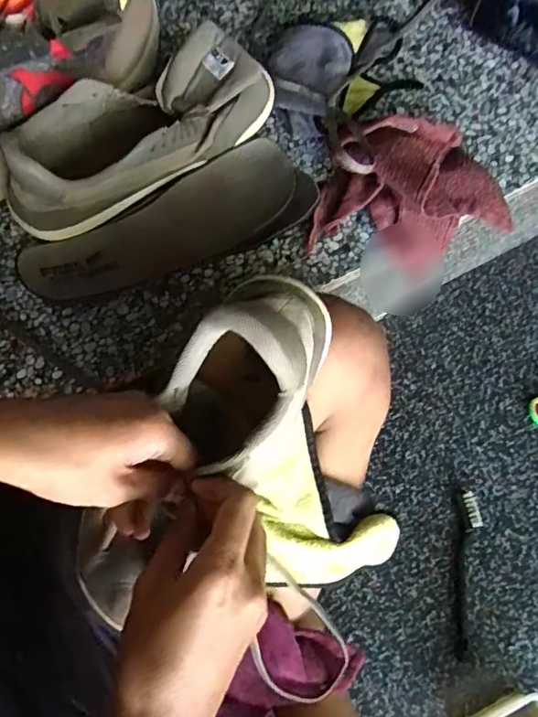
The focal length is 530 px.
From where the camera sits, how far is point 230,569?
29.0 centimetres

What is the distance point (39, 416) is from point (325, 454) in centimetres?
21.9

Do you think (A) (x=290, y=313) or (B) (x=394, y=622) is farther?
(B) (x=394, y=622)

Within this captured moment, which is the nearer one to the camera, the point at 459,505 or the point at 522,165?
the point at 522,165

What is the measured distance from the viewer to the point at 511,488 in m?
0.620

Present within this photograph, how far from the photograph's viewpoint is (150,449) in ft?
1.072

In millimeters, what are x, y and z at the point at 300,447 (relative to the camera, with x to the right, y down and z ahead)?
(24, 68, 401)

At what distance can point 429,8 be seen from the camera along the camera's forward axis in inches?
24.47

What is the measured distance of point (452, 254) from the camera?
24.27 inches

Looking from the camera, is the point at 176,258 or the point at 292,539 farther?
the point at 176,258

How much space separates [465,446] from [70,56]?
597mm

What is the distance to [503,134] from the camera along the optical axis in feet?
1.848

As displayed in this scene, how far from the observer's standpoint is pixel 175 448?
337 millimetres

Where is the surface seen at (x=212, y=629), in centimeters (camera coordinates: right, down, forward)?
(-3.0, 14.5, 28.4)

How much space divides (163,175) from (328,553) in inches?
14.94

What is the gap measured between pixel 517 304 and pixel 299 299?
1.529 feet

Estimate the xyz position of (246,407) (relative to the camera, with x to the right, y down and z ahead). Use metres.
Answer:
(-0.016, 0.035, 0.380)

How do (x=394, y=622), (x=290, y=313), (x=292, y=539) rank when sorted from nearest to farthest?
1. (x=290, y=313)
2. (x=292, y=539)
3. (x=394, y=622)

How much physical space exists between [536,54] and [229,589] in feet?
2.065

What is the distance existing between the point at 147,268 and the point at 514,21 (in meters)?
0.478

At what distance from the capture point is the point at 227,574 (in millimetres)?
288

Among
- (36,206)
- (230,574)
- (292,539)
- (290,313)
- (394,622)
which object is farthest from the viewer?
(394,622)

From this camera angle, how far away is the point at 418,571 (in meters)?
0.591
